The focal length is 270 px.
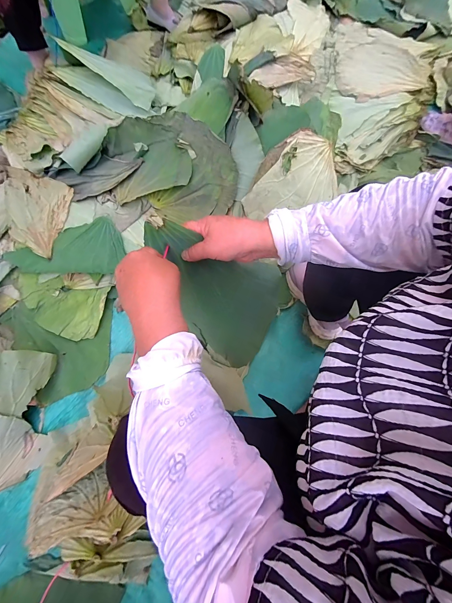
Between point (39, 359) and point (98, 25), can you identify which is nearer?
point (39, 359)

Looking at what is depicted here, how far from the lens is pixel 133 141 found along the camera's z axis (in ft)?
2.546

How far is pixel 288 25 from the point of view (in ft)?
3.291

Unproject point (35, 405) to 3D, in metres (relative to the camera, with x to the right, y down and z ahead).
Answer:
(-0.459, 0.251, 0.645)

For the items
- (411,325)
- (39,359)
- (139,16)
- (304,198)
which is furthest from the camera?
(139,16)

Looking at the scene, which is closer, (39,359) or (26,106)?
(39,359)

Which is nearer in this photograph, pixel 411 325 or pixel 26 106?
pixel 411 325

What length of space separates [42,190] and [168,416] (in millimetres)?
783

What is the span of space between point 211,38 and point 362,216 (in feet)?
3.669

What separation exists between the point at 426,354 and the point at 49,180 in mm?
920

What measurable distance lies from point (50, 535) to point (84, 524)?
0.058m

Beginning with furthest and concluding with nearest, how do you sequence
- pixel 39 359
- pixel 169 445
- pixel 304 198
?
pixel 304 198 → pixel 39 359 → pixel 169 445

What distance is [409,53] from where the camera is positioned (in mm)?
923

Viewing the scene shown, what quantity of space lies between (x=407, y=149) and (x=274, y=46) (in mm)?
575

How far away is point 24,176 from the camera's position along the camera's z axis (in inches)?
28.02

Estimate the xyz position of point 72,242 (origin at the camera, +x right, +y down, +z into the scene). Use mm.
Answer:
(-407, -158, 704)

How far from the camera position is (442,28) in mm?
1089

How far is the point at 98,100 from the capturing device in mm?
853

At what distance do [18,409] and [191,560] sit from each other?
64.5 centimetres

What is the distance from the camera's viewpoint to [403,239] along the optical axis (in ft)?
0.960

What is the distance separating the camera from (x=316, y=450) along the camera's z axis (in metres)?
0.195

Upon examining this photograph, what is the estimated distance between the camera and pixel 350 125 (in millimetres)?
859

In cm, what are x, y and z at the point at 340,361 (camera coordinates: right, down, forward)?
(8.5, 4.5, 20.1)
